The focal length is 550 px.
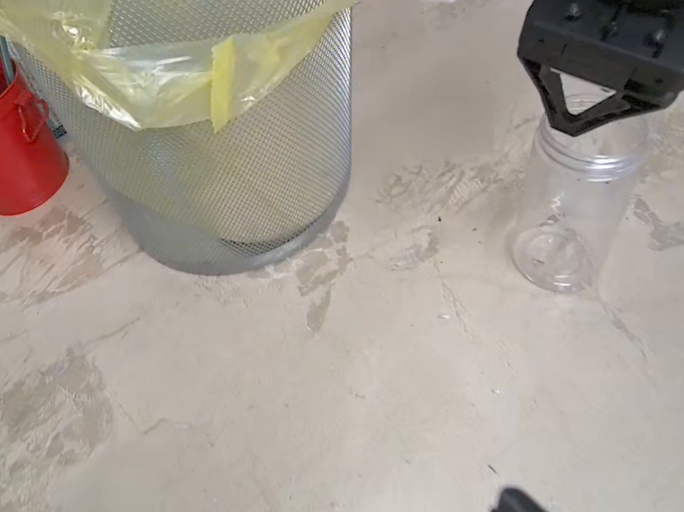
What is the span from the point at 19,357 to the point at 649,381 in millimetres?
415

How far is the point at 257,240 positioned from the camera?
410mm

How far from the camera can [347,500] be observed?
0.347 meters

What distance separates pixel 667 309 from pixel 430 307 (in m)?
0.140

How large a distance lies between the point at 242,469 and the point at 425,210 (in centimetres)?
21.6

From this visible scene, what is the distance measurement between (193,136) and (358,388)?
0.182m

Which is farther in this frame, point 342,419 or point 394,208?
point 394,208

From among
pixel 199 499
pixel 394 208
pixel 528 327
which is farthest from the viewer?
pixel 394 208

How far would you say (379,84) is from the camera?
51.3 centimetres

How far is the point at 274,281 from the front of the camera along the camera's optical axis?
0.419m

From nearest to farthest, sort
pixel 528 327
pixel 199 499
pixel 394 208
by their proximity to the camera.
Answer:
pixel 199 499, pixel 528 327, pixel 394 208

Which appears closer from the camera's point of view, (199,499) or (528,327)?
(199,499)

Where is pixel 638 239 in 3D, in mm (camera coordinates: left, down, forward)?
(-193, -16, 425)

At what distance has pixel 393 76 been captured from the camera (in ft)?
1.697

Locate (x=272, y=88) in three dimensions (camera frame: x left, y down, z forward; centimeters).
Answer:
(4.1, -9.0, 30.6)

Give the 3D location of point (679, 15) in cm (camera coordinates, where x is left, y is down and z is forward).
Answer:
(-13.4, -9.4, 24.5)

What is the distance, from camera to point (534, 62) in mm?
271

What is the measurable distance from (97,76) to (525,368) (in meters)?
0.299

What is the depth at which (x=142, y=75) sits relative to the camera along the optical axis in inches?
9.95

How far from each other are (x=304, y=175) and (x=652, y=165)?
26.1 cm

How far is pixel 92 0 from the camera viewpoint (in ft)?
0.740

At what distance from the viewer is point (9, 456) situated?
361 mm
